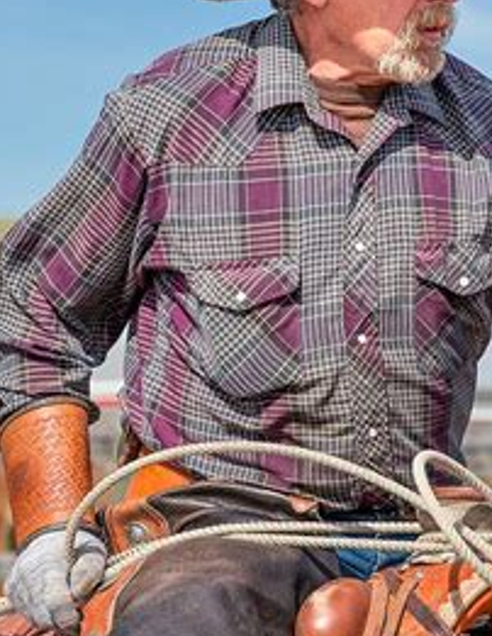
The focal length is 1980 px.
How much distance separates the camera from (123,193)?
143 inches

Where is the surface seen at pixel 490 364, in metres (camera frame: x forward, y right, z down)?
(41.97, 5.20, 0.98)

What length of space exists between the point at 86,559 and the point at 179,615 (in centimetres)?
38

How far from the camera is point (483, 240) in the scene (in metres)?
3.54

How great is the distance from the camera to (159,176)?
11.7 ft

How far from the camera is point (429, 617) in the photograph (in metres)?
3.06

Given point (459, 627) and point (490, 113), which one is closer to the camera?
point (459, 627)

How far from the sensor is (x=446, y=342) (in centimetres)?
349

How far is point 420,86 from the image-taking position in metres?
3.59

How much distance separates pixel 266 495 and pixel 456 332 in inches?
18.1

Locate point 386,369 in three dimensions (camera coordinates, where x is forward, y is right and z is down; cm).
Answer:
(342, 24, 9)

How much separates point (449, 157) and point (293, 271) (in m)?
0.37

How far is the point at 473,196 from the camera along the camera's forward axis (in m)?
3.54

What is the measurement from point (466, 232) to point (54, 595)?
96 cm

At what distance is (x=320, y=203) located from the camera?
3458 millimetres

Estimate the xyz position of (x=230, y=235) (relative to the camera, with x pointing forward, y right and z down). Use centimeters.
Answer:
(348, -3, -14)

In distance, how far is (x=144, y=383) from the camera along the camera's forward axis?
3608 mm

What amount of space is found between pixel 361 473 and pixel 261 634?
32 centimetres

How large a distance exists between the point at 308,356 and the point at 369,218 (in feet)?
0.88
